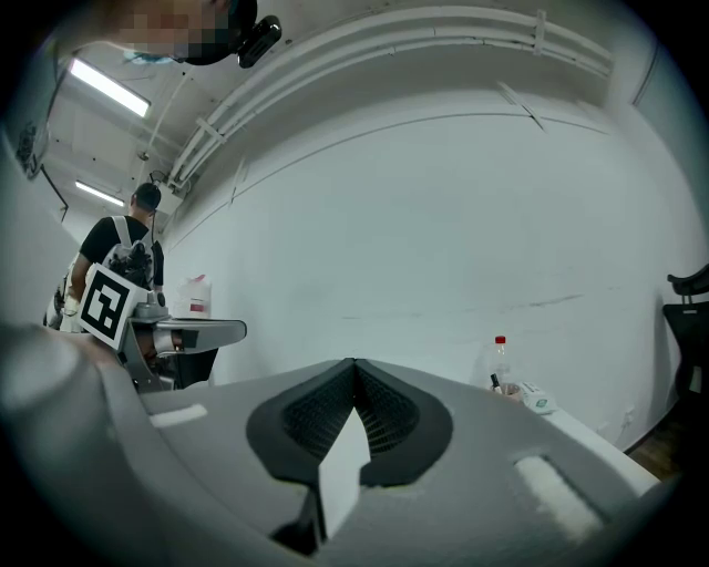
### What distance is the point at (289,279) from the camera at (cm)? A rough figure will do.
81

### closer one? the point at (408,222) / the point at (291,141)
point at (408,222)

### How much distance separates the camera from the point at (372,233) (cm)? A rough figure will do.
69

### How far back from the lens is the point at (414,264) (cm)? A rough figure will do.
61

